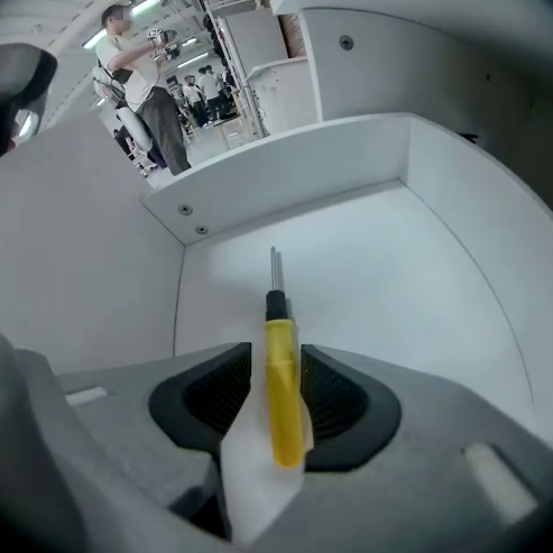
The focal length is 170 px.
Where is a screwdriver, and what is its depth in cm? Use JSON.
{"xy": [280, 383], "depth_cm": 9.0}
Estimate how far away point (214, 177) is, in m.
0.135
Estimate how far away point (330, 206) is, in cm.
16.9
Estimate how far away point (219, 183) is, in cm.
14.1
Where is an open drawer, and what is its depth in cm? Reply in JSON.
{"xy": [405, 280], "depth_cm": 12.0}
